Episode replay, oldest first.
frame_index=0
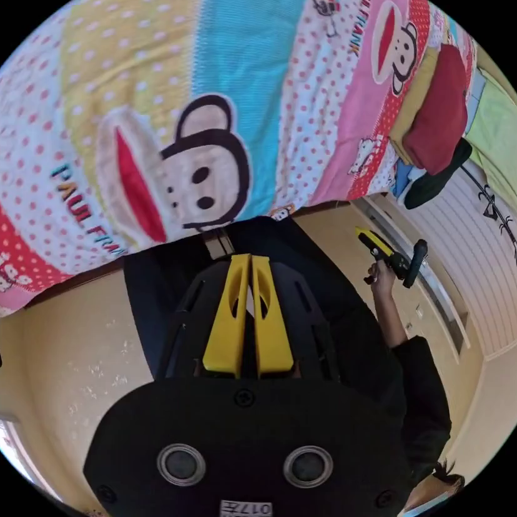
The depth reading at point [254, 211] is 30.6 cm.
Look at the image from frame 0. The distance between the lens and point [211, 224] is 27.3 cm.
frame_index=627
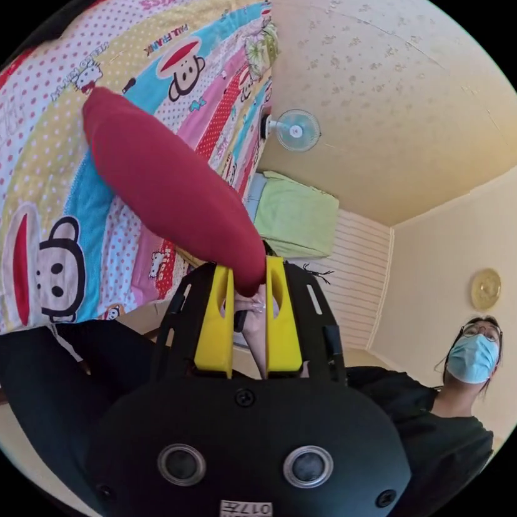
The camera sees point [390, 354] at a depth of 185.6 cm.
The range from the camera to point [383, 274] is 245.9 cm.
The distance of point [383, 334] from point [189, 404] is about 306.2 cm.
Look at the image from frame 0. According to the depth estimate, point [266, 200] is 30.4 cm from the camera.
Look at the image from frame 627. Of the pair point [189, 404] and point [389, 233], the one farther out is point [389, 233].
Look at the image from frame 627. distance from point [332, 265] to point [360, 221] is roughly 89.0 cm
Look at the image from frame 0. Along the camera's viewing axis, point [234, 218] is 29.1 cm out.
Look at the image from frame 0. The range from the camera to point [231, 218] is 28.9 cm.
